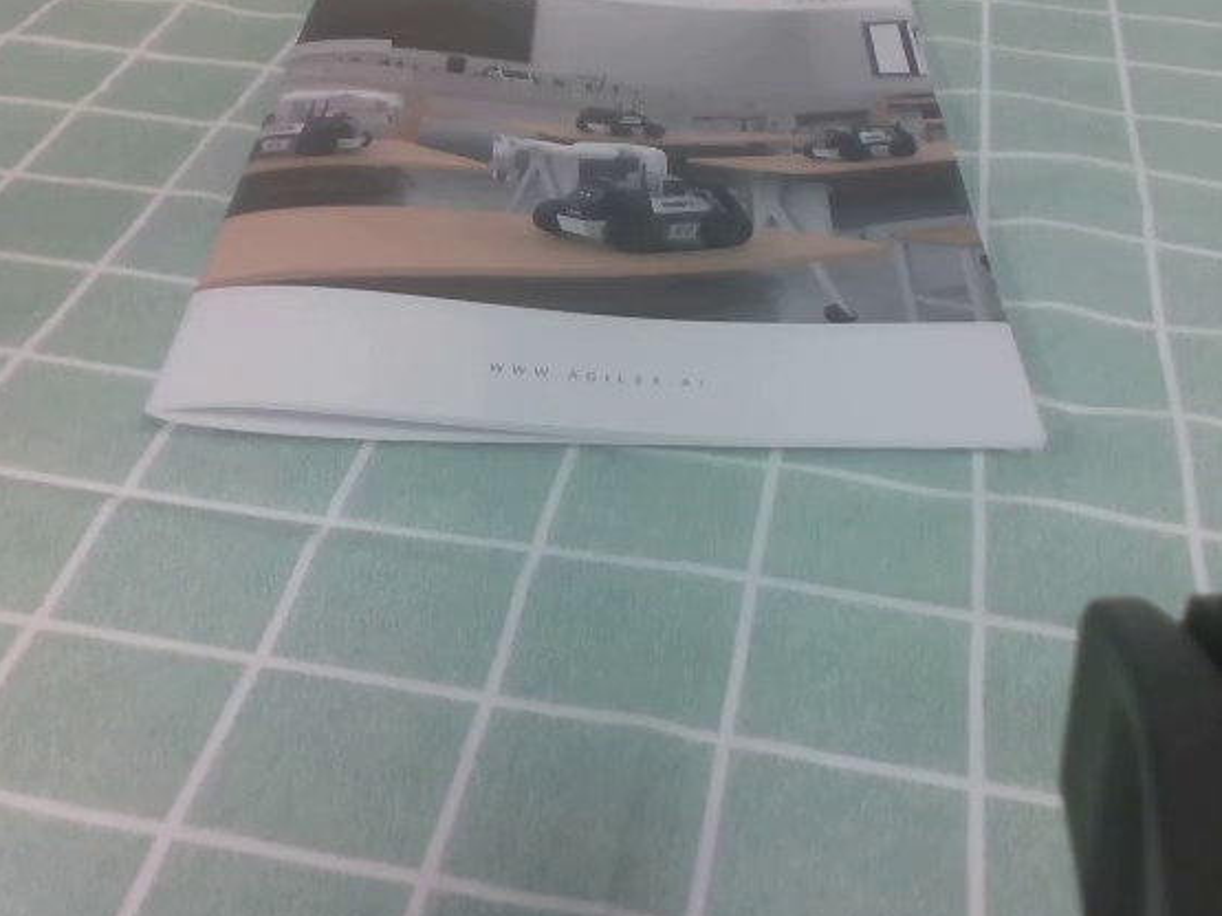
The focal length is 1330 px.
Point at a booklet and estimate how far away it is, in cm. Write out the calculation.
Position in the image: (569, 190)
Edges: (243, 176), (965, 192)
Span in pixels = sqrt((965 - 243)^2 + (192 - 176)^2) = 722 px
Real span ≈ 20.9 cm
Distance = focal length * real span / span in pixels = 1330 * 20.9 / 722 = 38.5 cm
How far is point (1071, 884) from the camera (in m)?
0.235
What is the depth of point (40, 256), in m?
0.371
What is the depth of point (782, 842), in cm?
24.0
